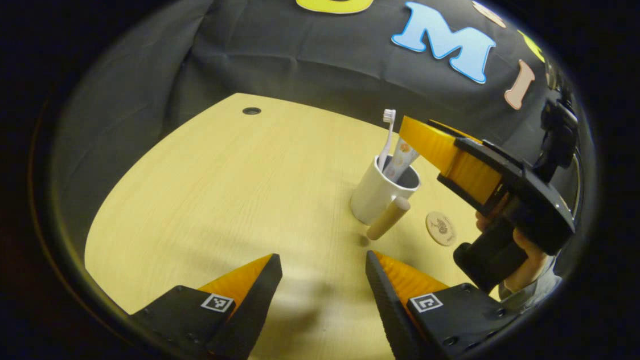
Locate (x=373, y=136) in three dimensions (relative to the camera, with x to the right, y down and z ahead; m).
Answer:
(0.181, -0.165, 0.580)

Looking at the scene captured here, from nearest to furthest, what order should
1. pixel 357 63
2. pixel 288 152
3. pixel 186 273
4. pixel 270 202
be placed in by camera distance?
pixel 186 273
pixel 270 202
pixel 288 152
pixel 357 63

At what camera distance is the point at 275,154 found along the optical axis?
0.391 metres

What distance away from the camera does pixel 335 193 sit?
345 mm

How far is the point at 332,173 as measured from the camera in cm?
38.9

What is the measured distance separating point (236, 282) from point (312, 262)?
0.153 meters

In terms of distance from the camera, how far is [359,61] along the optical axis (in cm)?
50.7

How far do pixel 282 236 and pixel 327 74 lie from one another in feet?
2.055

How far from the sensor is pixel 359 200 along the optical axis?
300 mm

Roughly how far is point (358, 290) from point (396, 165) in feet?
0.702

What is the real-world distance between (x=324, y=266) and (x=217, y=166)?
0.287 m

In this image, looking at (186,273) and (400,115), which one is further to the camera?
(400,115)

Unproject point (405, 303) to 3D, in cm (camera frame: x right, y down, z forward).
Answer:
(4.6, 7.7, 7.0)

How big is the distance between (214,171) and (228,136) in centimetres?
13.6

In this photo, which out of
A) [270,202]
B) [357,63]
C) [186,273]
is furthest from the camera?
[357,63]

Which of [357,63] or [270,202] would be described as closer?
[270,202]

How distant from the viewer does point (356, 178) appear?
0.396 metres

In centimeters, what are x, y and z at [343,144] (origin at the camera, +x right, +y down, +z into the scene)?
(6.3, -11.2, 49.0)

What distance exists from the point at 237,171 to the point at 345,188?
22.0cm

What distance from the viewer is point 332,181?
1.209 ft

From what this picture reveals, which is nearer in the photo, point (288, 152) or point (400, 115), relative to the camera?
point (288, 152)

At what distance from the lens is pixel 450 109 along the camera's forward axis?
0.544 metres

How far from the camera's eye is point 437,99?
0.535 metres
